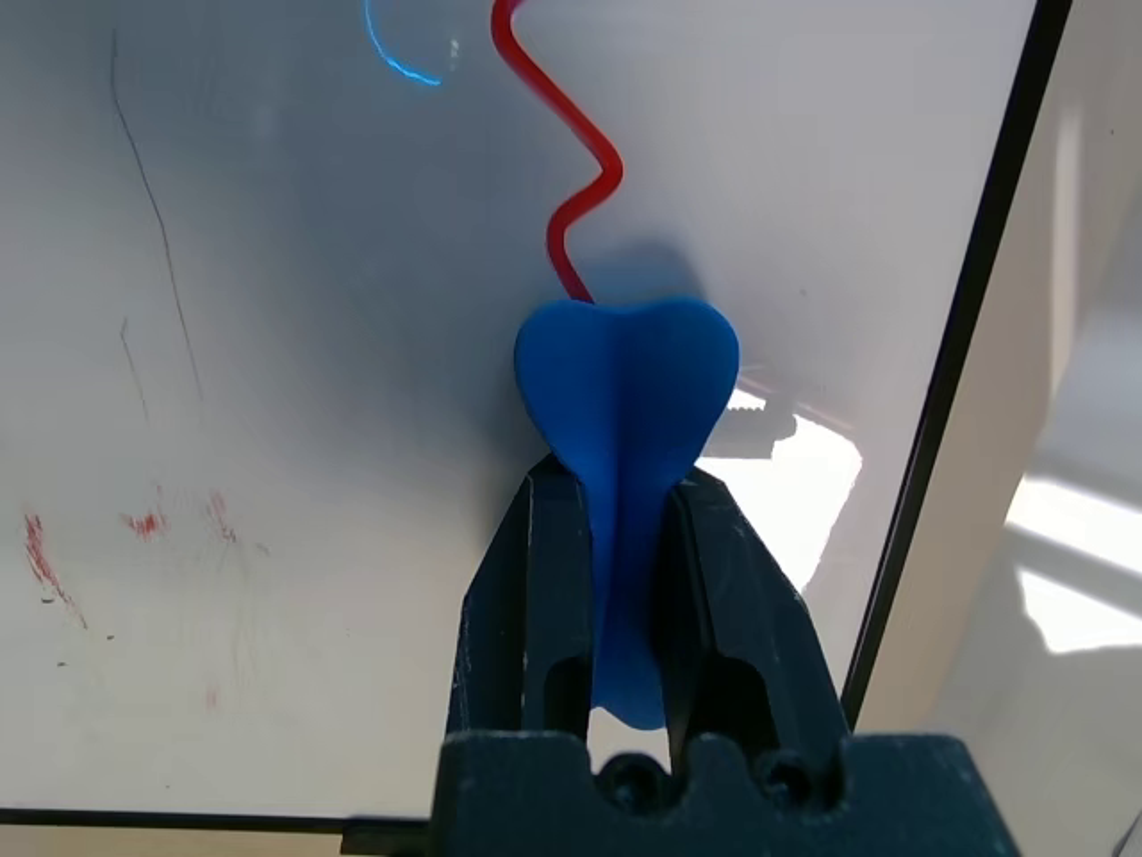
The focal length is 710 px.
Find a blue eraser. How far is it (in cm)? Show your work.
Pixel: (625, 388)
Opposite edges: (627, 307), (627, 723)
Size in the image = 723 - 307 = 416 px
Actual size ≈ 6.7 cm
Distance from the camera = focal length * actual size / size in the image = 710 * 6.7 / 416 = 11.4 cm
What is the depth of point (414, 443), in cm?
13.8
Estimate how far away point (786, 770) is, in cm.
6.5
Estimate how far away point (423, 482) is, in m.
0.142
